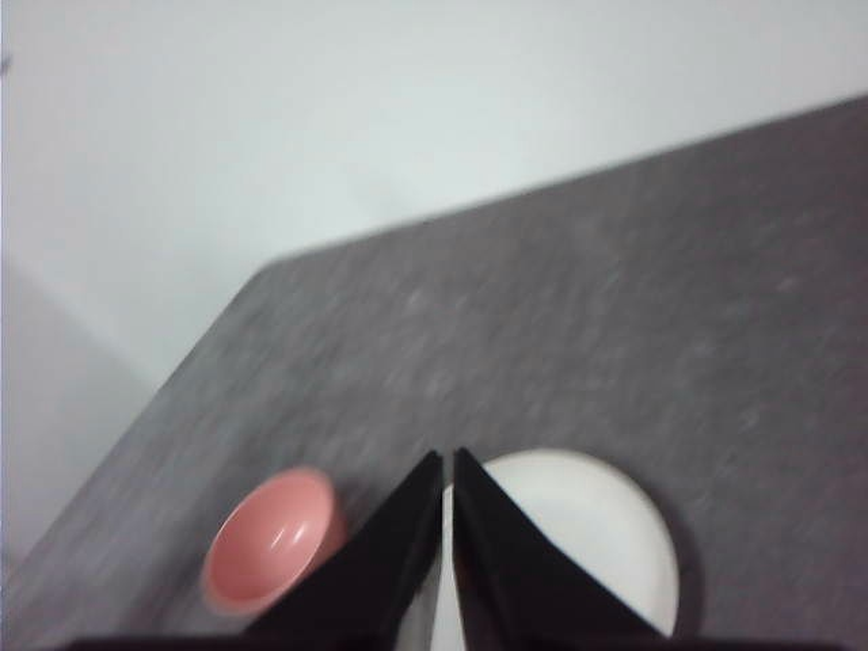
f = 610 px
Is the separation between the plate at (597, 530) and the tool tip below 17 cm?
no

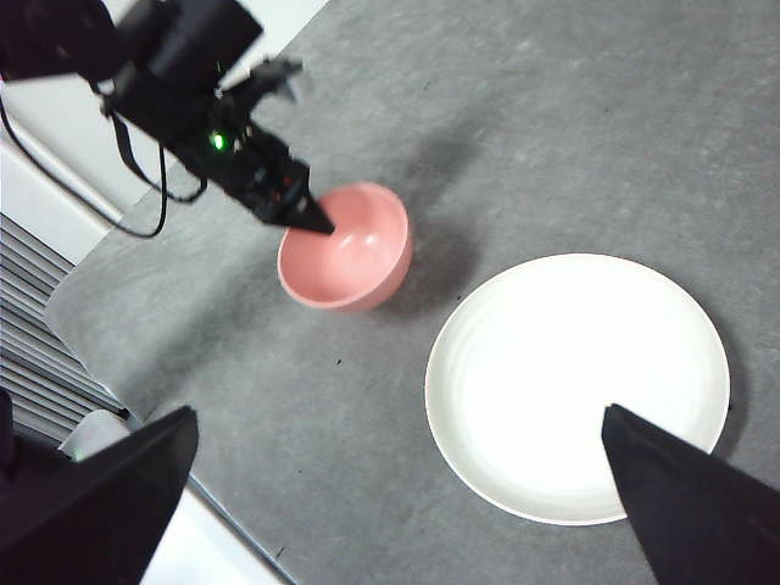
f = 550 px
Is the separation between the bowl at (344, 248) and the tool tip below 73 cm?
yes

